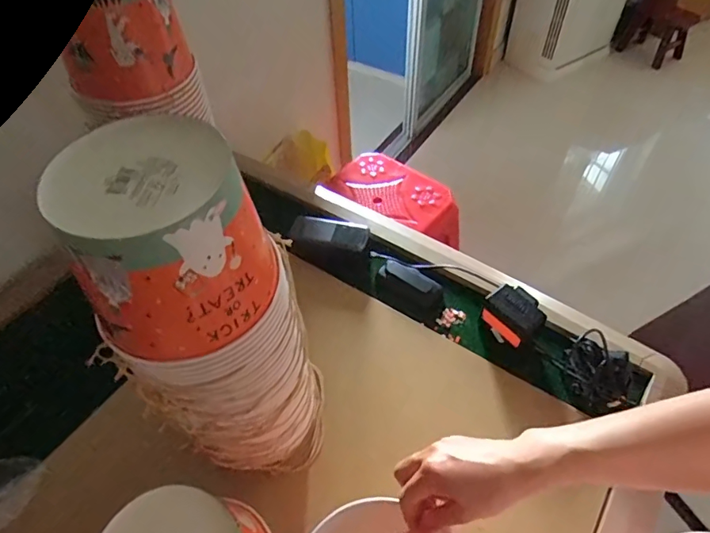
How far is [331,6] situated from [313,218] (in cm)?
78.4

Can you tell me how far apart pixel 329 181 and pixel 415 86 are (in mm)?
1314

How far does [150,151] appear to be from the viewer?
1.176 ft

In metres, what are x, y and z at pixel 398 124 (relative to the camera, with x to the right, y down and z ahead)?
(0.200, -0.660, 2.241)

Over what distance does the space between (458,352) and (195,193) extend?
0.49 metres

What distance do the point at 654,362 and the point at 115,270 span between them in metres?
0.69

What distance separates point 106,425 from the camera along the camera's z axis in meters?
0.63

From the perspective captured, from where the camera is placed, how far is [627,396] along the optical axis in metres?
0.60

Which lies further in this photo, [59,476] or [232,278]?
[59,476]

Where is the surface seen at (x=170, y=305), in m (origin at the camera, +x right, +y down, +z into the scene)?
(-0.131, 0.028, 0.344)

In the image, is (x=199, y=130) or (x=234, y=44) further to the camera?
(x=234, y=44)

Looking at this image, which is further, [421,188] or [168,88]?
[421,188]

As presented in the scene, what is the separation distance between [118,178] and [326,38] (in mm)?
1147

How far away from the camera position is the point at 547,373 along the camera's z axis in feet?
2.13

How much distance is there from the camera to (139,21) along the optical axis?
21.60 inches

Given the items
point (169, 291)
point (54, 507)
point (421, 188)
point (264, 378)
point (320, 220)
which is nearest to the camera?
point (169, 291)

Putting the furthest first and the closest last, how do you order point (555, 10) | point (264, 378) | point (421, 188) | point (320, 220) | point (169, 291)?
point (555, 10) > point (421, 188) > point (320, 220) > point (264, 378) > point (169, 291)

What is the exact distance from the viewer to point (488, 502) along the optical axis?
396mm

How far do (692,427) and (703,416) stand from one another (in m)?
0.01

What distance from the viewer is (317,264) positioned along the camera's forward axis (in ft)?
2.59

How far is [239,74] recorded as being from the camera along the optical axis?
51.61 inches

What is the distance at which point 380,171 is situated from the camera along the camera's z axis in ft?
3.94

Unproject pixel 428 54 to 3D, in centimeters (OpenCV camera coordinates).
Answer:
(33.1, -95.9, 218.5)
